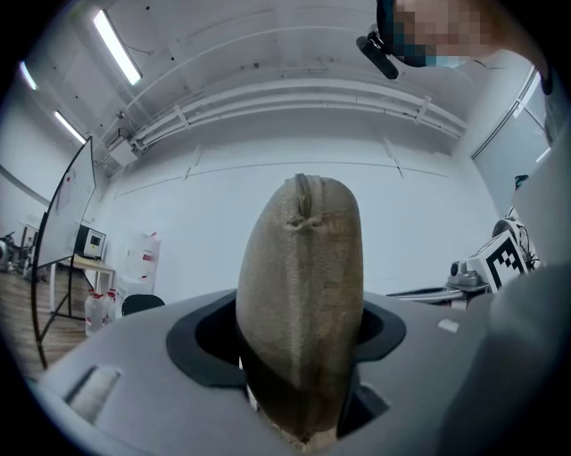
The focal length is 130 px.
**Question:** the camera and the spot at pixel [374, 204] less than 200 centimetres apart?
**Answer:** Yes

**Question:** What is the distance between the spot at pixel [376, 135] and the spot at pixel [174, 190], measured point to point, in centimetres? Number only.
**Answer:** 258.2

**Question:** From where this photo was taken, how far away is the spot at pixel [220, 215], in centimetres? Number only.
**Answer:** 112.3

